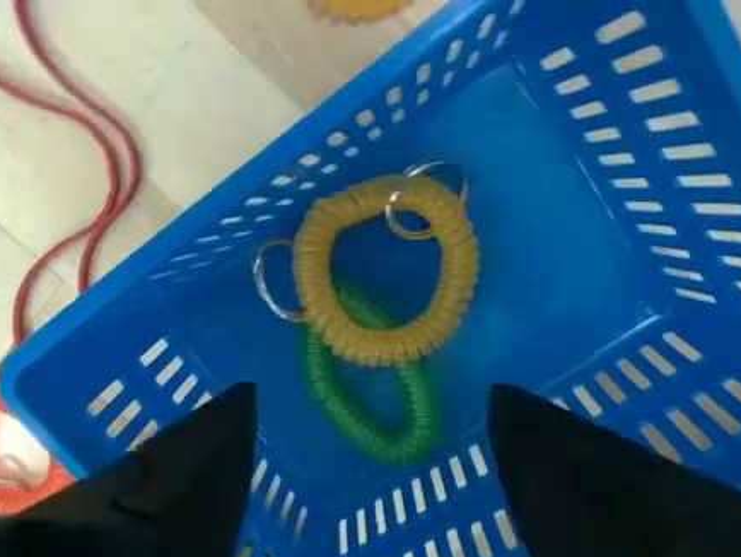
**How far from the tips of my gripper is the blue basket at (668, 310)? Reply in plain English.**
100 mm.

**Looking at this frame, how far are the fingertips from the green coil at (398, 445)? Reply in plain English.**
That's about 70 mm.

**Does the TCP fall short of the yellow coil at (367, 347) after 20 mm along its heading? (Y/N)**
Y

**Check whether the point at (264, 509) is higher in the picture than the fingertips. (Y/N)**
N.

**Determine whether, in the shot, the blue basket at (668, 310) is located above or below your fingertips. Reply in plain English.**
In the shot, the blue basket at (668, 310) is above the fingertips.

